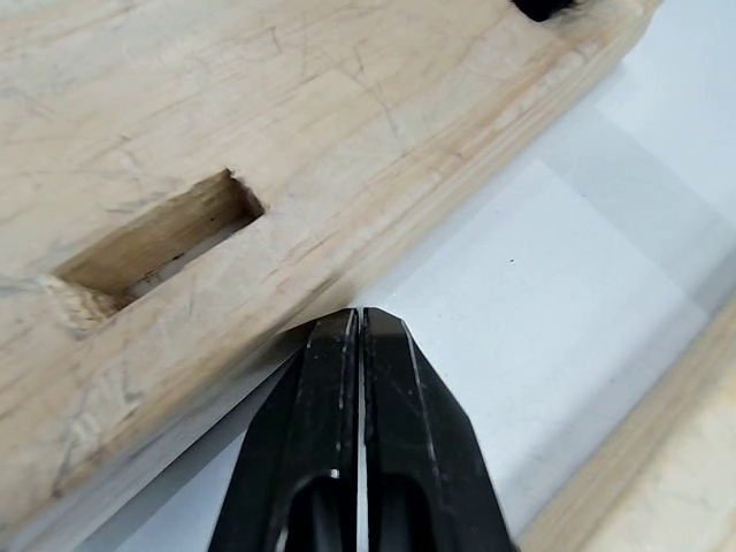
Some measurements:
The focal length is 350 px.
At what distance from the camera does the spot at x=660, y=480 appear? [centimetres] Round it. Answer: approx. 8 cm
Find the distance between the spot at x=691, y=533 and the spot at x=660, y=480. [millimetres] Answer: approx. 11 mm
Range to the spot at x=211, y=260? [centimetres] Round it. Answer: approx. 7 cm
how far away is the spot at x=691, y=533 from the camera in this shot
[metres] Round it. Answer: approx. 0.07 m
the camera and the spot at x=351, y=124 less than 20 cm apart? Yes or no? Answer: yes
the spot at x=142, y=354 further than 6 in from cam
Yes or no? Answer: no
